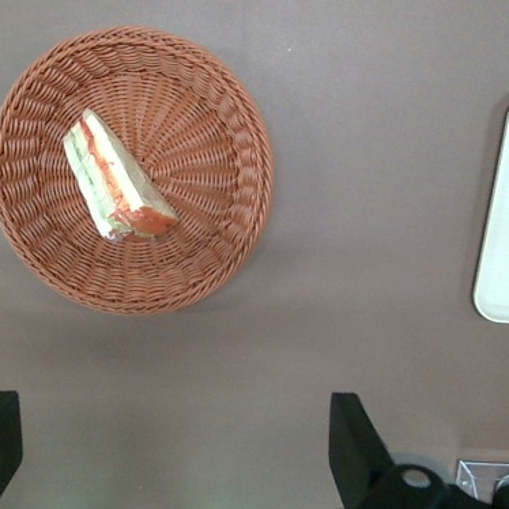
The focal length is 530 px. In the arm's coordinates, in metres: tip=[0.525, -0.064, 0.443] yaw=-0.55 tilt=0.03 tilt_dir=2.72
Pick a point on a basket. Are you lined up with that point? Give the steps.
Basket: at (177, 108)
Spot straight below the gripper: (216, 213)
Offset right in the image ≈ -0.040 m
Offset up in the image ≈ 0.114 m
Image right, in the arm's axes = (cos(yaw), sin(yaw)) = (cos(-0.55), sin(-0.55)) = (0.853, -0.523)
Image up, in the arm's axes = (-sin(yaw), cos(yaw)) = (0.523, 0.853)
Move = offset right × image right + offset up × image up = -0.040 × (0.853, -0.523) + 0.114 × (0.523, 0.853) = (0.026, 0.118) m
New position = tip + move = (0.525, -0.064) + (0.026, 0.118) = (0.551, 0.054) m
Length of the move = √(0.026² + 0.118²) = 0.121 m
Lined up (within 0.02 m)? 0.121 ≥ 0.02, so no
